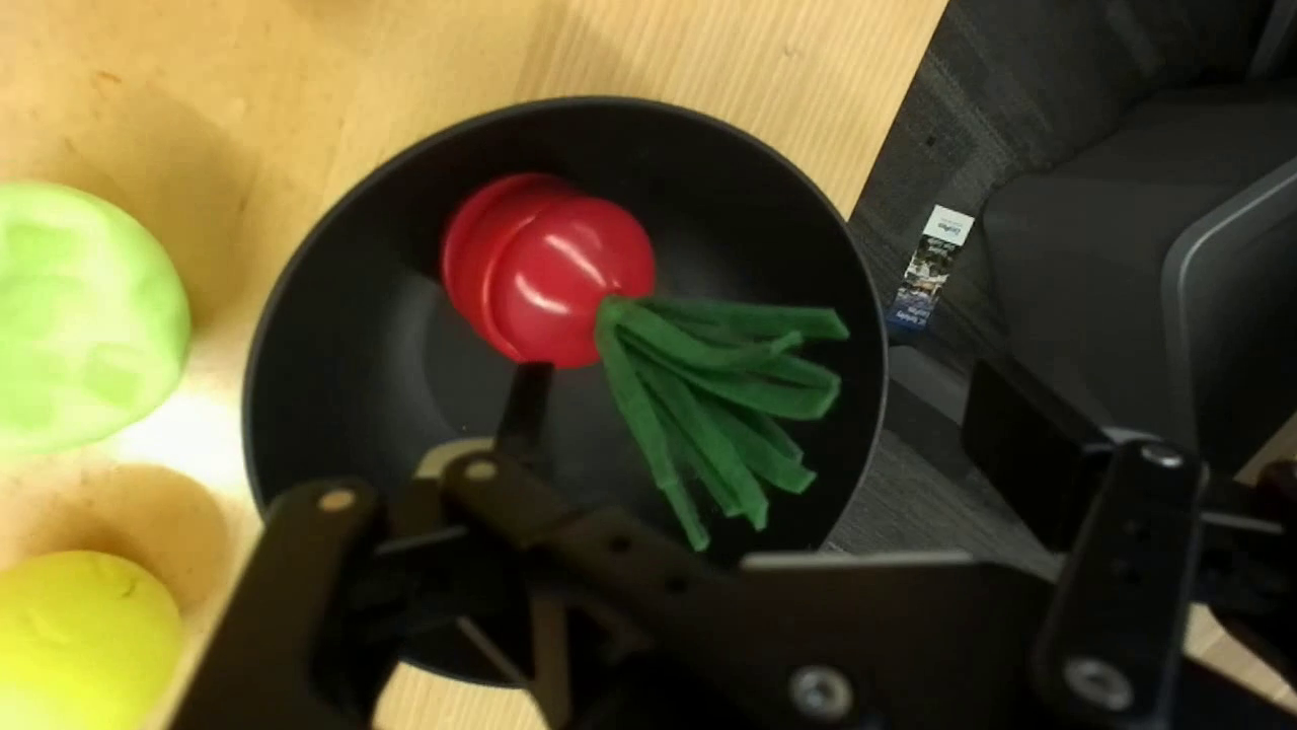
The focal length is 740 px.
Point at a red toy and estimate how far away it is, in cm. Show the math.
Location: (574, 274)
Edge pixels: (485, 339), (596, 197)
Size in the image = sqrt((596 - 485)^2 + (339 - 197)^2) = 180 px
Real size ≈ 4.7 cm
Depth = focal length * real size / size in the image = 740 * 4.7 / 180 = 19.3 cm
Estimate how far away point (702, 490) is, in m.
0.27
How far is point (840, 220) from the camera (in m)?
0.20
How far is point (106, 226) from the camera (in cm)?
17.3
